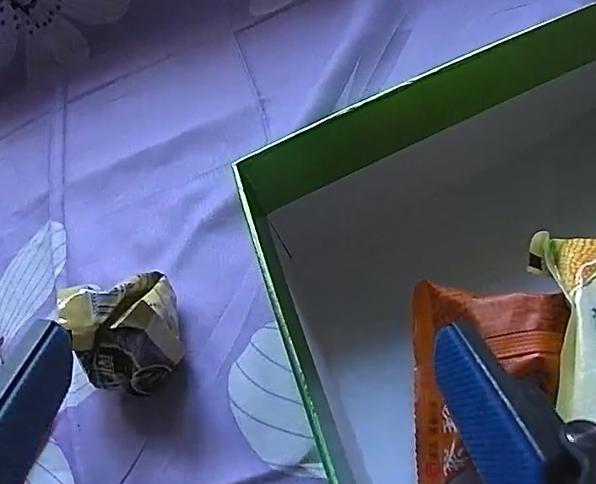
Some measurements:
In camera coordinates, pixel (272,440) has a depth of 8.3 inches.
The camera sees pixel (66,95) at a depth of 17.0 inches.
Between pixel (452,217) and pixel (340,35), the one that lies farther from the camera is pixel (340,35).
